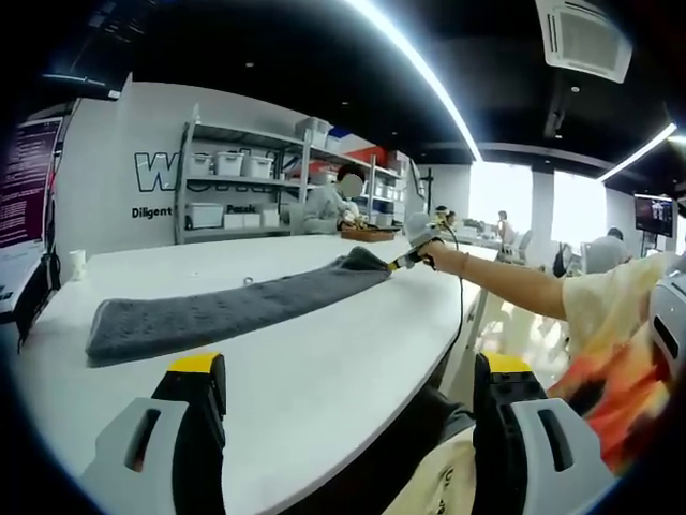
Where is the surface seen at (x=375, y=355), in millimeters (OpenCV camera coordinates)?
(37, 129, 279)

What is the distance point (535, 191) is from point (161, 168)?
277.14 inches

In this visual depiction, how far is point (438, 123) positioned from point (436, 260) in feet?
14.297

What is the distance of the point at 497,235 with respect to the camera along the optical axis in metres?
3.592

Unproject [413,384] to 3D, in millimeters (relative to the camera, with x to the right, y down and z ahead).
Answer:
(74, 143, 219)

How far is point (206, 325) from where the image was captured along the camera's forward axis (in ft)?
0.919

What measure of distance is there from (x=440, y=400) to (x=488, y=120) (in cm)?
458.6

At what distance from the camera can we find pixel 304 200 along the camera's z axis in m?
2.785

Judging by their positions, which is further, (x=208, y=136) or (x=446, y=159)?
(x=446, y=159)

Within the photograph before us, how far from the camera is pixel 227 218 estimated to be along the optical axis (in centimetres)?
222.3

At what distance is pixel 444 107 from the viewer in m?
2.978

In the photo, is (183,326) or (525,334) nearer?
(183,326)

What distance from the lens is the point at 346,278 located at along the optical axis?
590mm

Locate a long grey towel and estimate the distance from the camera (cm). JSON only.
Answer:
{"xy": [214, 311], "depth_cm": 32.7}

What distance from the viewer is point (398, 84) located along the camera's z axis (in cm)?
245.0

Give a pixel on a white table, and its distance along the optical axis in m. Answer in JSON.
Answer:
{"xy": [322, 376], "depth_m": 0.231}

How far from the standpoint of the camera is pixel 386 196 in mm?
4393

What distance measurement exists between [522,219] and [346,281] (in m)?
5.682

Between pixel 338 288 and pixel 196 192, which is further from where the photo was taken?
pixel 196 192
